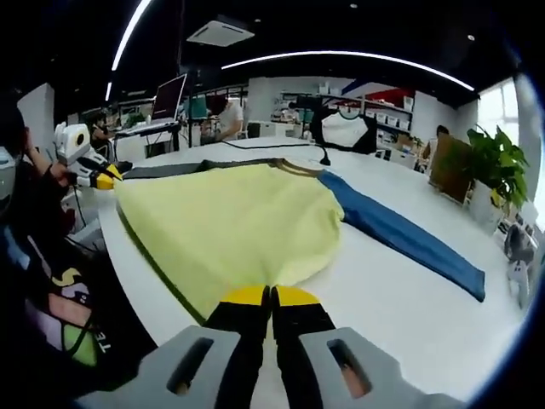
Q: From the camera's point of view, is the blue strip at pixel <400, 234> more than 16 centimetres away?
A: yes
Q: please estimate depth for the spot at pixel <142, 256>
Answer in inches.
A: 6.2 inches
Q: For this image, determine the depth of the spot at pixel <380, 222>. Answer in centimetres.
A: 25.2 centimetres
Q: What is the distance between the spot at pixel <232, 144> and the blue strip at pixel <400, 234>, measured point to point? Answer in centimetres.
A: 72.3 centimetres
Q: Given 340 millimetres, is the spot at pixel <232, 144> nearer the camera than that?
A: no
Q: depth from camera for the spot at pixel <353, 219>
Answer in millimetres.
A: 252 millimetres
